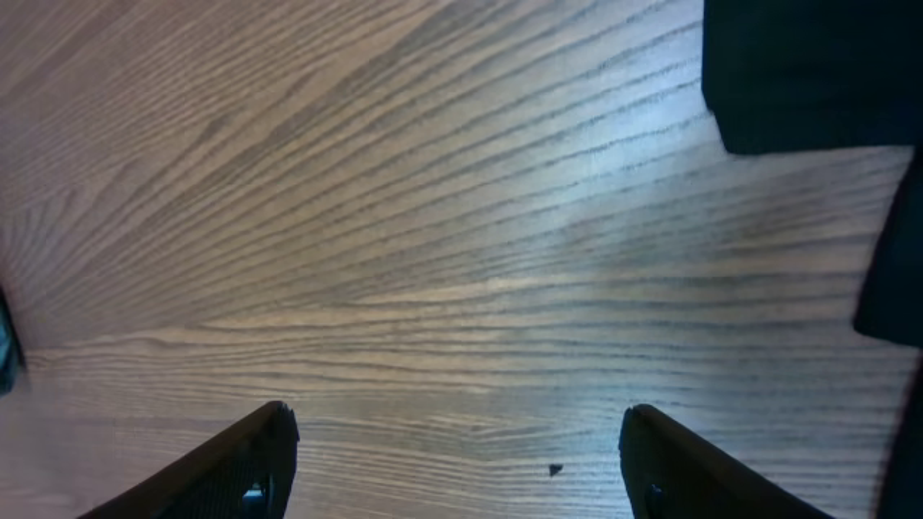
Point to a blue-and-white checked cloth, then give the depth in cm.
not in view

How much should the hand move in the plane perpendicular to the gripper's axis to point right at the black cloth at (x=808, y=72)? Use cm. Use signs: + is right and down.
[11.0, -6.4]

